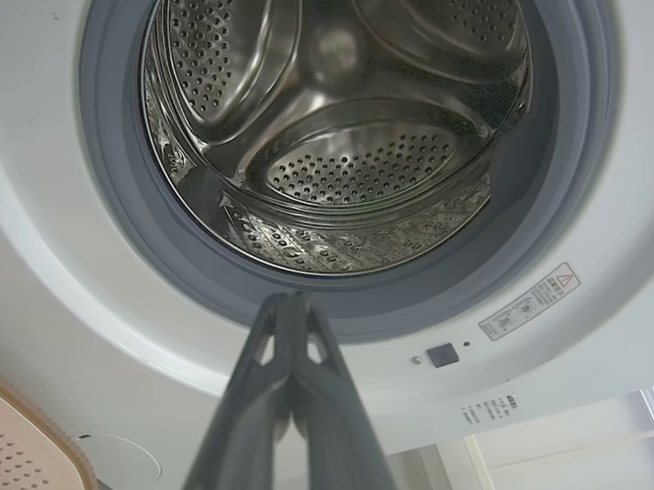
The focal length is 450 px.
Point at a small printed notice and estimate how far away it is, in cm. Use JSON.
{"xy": [556, 285], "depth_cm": 35.0}
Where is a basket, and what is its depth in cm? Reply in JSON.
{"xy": [29, 478], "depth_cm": 43.6}
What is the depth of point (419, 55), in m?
0.624
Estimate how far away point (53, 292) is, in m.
0.378
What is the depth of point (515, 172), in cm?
33.6
